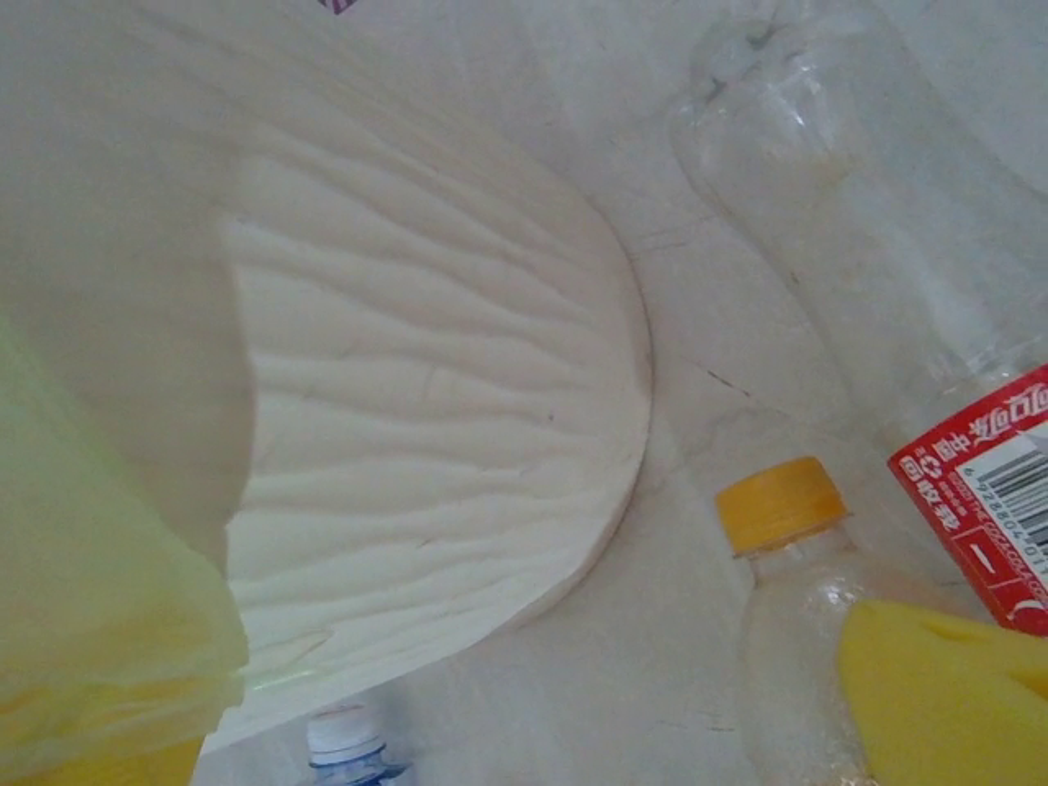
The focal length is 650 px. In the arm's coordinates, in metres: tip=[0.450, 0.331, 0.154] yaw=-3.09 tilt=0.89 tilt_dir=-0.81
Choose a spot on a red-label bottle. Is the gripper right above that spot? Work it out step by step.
Red-label bottle: pixel (983, 492)
Spot straight below the gripper: (762, 578)
Error right in the picture ~ 0.051 m
Error up in the picture ~ 0.020 m
Picture right, in the arm's axes = (cos(yaw), sin(yaw)) = (cos(-3.09), sin(-3.09)) = (-0.999, -0.052)
Picture up, in the arm's axes = (-sin(yaw), cos(yaw)) = (0.052, -0.999)
Move = error right * picture right + error up * picture up = 0.051 * (-0.999, -0.052) + 0.020 * (0.052, -0.999) = (-0.050, -0.023) m
New position = tip + move = (0.450, 0.331) + (-0.050, -0.023) = (0.400, 0.308) m
Length of the move = sqrt((-0.050)**2 + (-0.023)**2) = 0.055 m
Lined up (within 0.02 m)? 0.055 >= 0.02, so no
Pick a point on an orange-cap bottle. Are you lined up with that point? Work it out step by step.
Orange-cap bottle: pixel (785, 505)
Spot straight below the gripper: (762, 578)
Error right in the picture ~ 0.008 m
Error up in the picture ~ 0.019 m
Picture right, in the arm's axes = (cos(yaw), sin(yaw)) = (cos(-3.09), sin(-3.09)) = (-0.999, -0.052)
Picture up, in the arm's axes = (-sin(yaw), cos(yaw)) = (0.052, -0.999)
Move = error right * picture right + error up * picture up = 0.008 * (-0.999, -0.052) + 0.019 * (0.052, -0.999) = (-0.007, -0.019) m
New position = tip + move = (0.450, 0.331) + (-0.007, -0.019) = (0.443, 0.312) m
Length of the move = sqrt((-0.007)**2 + (-0.019)**2) = 0.02025 m
Lined up (within 0.02 m)? 0.02025 >= 0.02, so no
